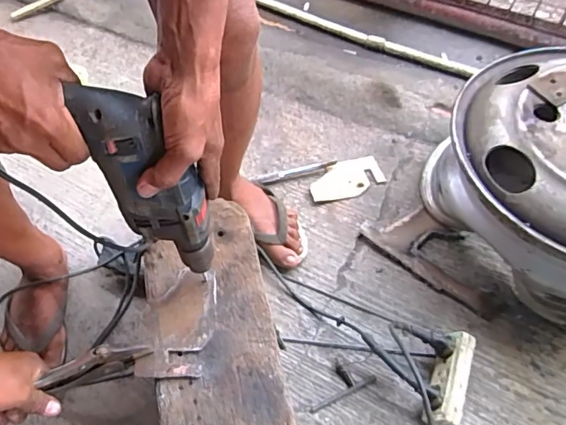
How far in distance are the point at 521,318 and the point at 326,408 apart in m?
0.35

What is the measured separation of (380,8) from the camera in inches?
52.00

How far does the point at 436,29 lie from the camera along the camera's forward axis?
4.174 feet

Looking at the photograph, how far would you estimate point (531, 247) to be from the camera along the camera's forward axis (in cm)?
72.9

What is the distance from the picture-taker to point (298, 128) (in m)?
1.05

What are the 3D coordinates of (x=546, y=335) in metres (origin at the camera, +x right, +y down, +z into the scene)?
(0.398, 0.192, 0.773)

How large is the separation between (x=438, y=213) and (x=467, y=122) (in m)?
0.17

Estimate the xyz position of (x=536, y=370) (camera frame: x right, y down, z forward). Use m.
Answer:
(0.371, 0.237, 0.740)

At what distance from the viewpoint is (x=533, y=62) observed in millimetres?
854

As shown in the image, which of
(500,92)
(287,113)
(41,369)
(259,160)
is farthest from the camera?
(287,113)

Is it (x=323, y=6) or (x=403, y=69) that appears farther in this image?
(x=323, y=6)

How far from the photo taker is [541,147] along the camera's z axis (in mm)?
713

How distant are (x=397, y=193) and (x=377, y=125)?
0.614ft

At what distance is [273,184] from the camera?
939 mm

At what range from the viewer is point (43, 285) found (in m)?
0.69

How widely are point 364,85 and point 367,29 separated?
0.27 meters

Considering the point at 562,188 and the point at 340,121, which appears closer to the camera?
the point at 562,188

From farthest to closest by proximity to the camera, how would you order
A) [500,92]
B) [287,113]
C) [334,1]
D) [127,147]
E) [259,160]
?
[334,1] → [287,113] → [259,160] → [500,92] → [127,147]

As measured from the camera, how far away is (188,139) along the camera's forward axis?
0.38 meters

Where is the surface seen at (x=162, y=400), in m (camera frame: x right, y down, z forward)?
(-0.140, 0.217, 0.522)

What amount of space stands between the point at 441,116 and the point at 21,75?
88.1 centimetres

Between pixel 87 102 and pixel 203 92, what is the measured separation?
98 mm

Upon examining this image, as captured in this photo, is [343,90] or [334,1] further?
[334,1]
